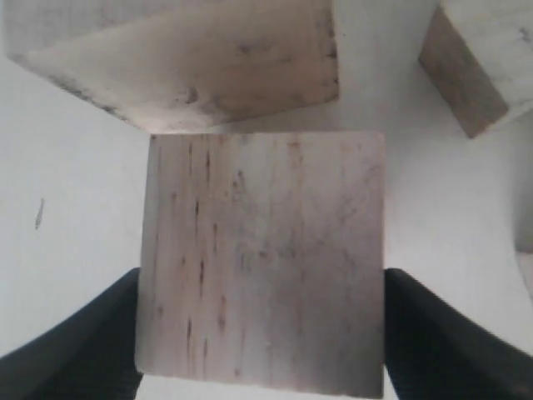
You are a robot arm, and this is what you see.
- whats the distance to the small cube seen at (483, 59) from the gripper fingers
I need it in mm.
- about 88 mm
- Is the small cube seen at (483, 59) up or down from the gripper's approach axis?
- up
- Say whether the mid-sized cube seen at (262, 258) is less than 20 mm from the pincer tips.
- no
